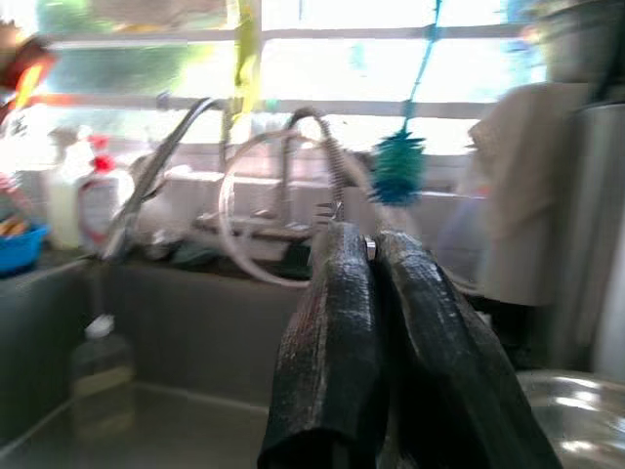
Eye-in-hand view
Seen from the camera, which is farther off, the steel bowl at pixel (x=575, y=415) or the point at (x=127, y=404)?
the point at (x=127, y=404)
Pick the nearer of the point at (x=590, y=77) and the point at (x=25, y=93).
the point at (x=590, y=77)
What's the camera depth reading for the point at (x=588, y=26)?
~40.3 cm
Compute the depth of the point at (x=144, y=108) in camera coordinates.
~68.3 cm
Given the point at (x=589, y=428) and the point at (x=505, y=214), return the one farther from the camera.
the point at (x=505, y=214)
